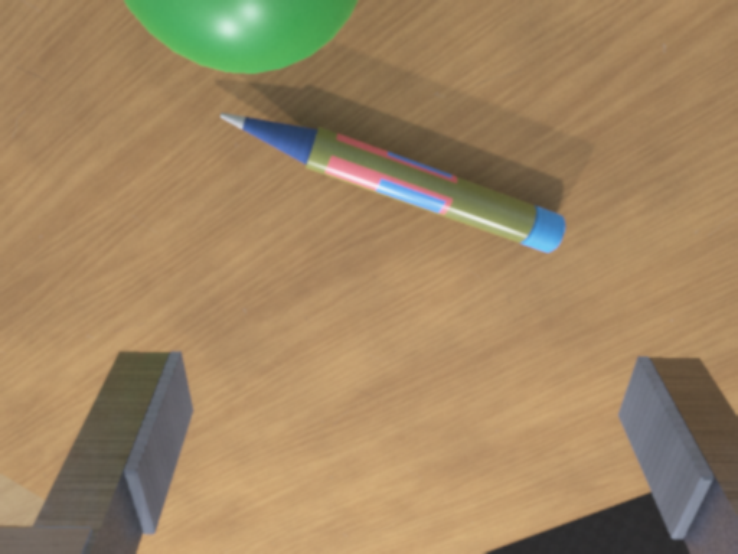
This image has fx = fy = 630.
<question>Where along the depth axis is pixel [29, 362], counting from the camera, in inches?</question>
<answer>11 inches</answer>
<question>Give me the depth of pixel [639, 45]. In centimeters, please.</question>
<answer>20 centimeters</answer>
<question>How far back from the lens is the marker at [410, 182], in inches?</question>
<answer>8 inches</answer>
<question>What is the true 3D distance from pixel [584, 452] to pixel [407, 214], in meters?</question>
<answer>0.16 meters</answer>
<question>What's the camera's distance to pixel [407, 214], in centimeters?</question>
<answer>24 centimeters</answer>
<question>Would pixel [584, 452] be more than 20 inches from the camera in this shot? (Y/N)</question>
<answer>N</answer>
